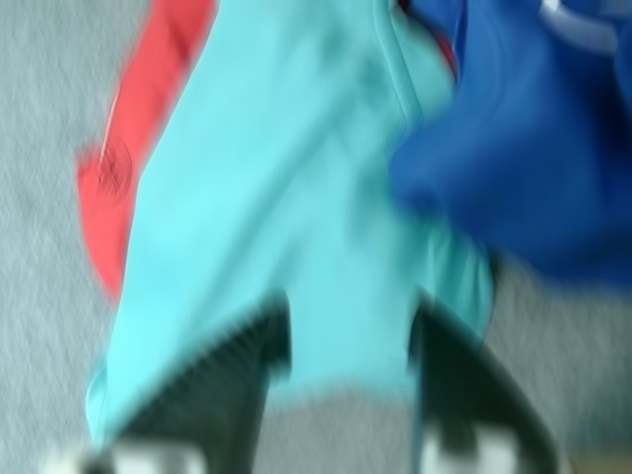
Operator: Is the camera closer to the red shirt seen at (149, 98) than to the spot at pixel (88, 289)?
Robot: yes
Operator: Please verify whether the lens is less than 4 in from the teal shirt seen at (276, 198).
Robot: no
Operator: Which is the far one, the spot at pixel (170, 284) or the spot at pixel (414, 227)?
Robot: the spot at pixel (170, 284)
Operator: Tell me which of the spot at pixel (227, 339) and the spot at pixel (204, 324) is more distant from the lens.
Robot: the spot at pixel (204, 324)
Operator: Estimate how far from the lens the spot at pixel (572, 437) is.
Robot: ~8.4 in
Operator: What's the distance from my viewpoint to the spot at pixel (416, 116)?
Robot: ~7.3 in
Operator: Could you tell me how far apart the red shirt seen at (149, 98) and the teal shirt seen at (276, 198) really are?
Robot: ~4.0 in
